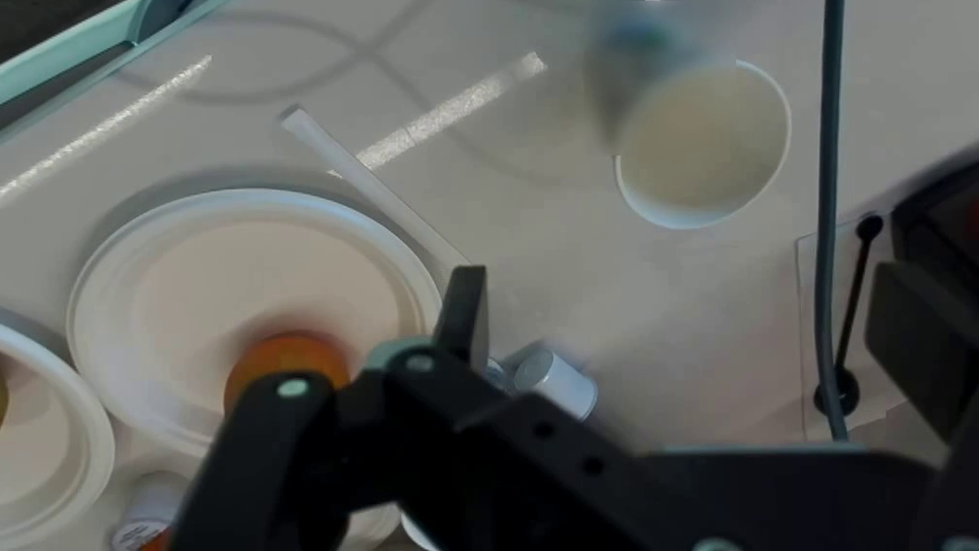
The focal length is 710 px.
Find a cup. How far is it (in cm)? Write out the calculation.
Position in the image: (692, 110)
Endpoints: (606, 142), (781, 91)
Apparent size = √((781 − 606)² + (142 − 91)²) = 182 px
Real size ≈ 8.5 cm
Depth = focal length × real size ÷ apparent size = 710 × 8.5 ÷ 182 = 33.2 cm
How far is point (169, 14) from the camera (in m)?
0.466
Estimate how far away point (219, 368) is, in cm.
46.9
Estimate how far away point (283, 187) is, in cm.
42.3
